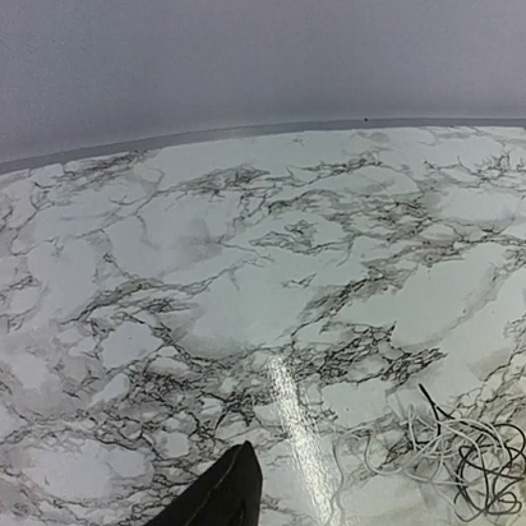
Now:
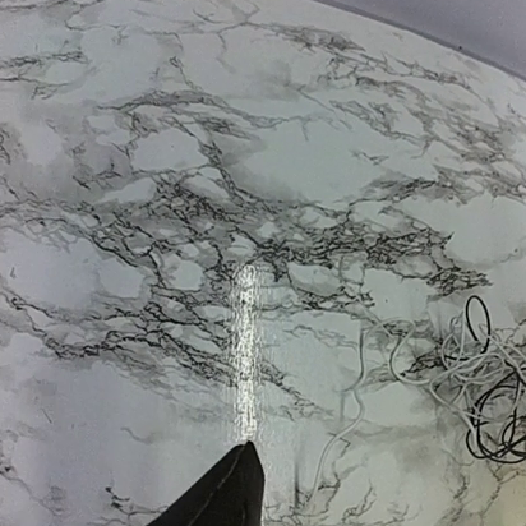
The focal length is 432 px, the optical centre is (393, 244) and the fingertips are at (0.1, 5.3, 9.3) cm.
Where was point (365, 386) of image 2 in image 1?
[349, 488]
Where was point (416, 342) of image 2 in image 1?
[385, 436]
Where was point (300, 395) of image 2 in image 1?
[296, 512]
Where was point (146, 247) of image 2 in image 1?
[137, 431]
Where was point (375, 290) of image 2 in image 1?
[335, 404]
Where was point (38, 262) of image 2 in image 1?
[62, 467]
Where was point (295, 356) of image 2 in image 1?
[282, 482]
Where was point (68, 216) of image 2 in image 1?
[70, 424]
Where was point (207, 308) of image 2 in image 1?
[200, 466]
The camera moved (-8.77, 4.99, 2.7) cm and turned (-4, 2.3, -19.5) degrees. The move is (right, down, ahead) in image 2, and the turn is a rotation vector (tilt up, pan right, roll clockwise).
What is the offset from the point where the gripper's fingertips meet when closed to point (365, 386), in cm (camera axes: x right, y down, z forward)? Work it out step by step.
Same point in image 1: (349, 488)
Lens distortion: too large to triangulate
Depth ≈ 28.9 cm
Right of the camera ≈ -2.0 cm
Down from the camera ≈ 9.9 cm
From the fingertips = (right, down, depth) - fingertips = (-2.0, 9.9, 28.9) - (0.1, 5.3, 9.3) = (-2.1, 4.6, 19.6) cm
Between the fingers? no
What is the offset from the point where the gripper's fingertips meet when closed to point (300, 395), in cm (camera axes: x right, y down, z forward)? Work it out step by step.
Same point in image 1: (296, 512)
Lens distortion: too large to triangulate
Depth ≈ 26.6 cm
Right of the camera ≈ -6.1 cm
Down from the camera ≈ 9.8 cm
From the fingertips = (right, down, depth) - fingertips = (-6.1, 9.8, 26.6) - (0.1, 5.3, 9.3) = (-6.2, 4.5, 17.3) cm
Between the fingers? no
